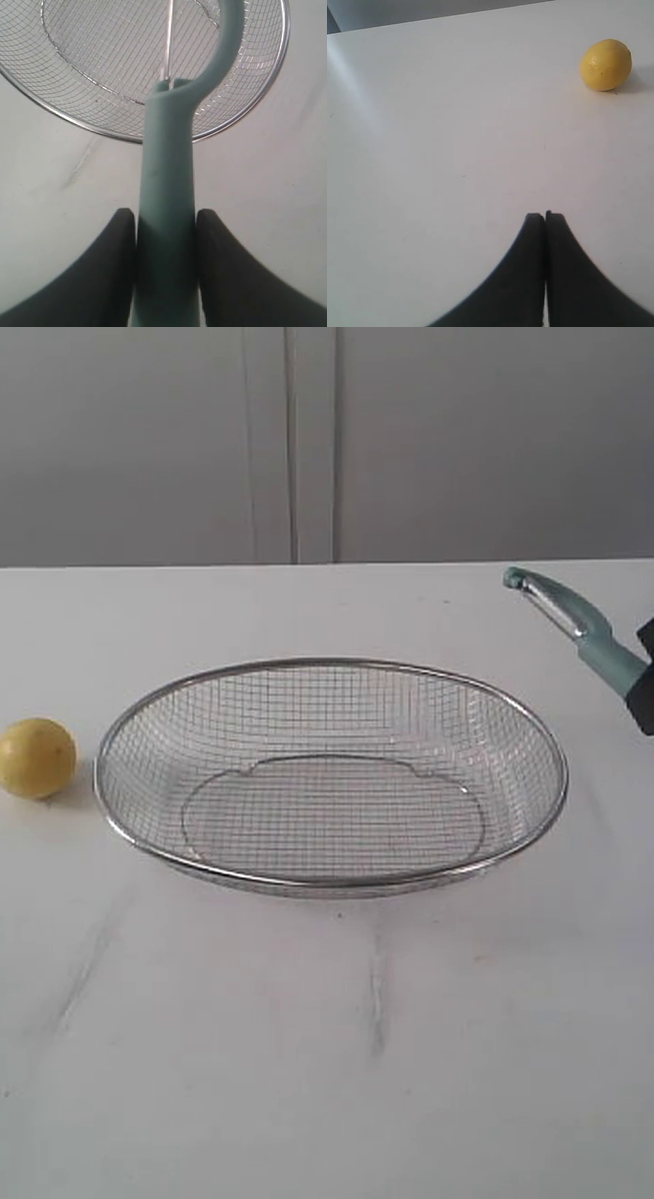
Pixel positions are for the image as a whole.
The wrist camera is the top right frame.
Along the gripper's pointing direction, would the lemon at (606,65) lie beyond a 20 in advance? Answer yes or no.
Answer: No
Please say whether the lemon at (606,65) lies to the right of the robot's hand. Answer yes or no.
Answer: Yes
